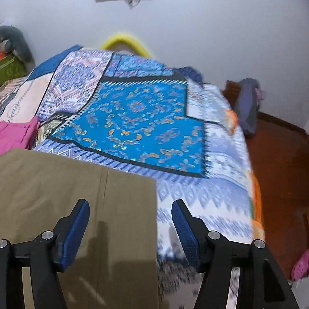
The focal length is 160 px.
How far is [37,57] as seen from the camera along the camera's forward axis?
1076mm

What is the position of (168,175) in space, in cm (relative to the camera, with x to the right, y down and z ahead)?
(1.9, 2.9, 22.3)

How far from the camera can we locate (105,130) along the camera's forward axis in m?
0.268

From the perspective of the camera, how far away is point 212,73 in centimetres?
119.1

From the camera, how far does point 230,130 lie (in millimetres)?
327

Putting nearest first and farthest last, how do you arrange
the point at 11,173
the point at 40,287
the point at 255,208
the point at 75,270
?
the point at 40,287, the point at 75,270, the point at 11,173, the point at 255,208

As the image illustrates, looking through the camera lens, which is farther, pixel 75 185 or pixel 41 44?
pixel 41 44

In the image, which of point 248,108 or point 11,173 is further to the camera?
point 248,108

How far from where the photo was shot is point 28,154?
16.3 cm

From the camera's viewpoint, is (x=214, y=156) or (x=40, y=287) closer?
(x=40, y=287)

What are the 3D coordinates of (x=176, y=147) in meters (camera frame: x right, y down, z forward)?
(0.036, -0.012, 0.262)

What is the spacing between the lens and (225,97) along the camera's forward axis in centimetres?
69.7

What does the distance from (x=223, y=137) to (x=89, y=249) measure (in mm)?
272

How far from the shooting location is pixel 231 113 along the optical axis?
398 mm

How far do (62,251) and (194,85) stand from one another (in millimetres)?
437

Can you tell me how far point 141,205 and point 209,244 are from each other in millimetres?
111

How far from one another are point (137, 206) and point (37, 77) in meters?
0.619

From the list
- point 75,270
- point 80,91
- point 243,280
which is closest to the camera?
point 243,280

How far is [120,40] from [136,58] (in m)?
0.805

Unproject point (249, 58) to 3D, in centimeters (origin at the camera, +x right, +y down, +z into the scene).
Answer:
(81.7, -78.9, 101.3)

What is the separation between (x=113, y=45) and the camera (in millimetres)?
1075

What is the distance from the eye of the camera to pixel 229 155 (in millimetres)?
256

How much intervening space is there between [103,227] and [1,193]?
122mm
